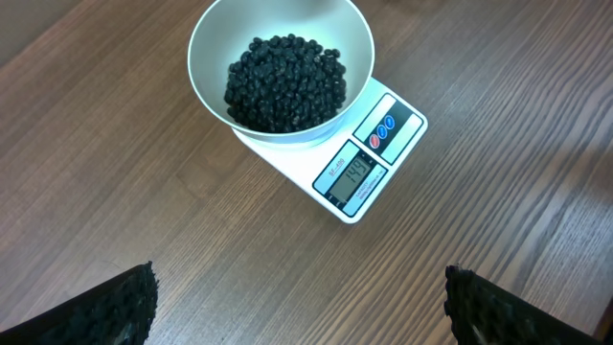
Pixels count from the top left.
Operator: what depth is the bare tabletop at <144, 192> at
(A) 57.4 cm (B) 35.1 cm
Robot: (B)
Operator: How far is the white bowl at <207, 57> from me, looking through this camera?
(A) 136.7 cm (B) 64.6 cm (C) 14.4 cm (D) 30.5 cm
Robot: (D)
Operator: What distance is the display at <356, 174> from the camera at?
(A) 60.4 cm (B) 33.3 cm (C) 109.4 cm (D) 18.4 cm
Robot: (B)
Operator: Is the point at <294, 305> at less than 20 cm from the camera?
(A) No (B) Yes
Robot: (A)
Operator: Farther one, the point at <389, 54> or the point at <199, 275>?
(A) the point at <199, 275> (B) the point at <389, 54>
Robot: (B)
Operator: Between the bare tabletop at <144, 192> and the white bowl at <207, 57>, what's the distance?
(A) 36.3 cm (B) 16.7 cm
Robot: (B)
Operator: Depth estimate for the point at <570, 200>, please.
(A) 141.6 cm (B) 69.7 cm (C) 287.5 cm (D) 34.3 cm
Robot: (D)
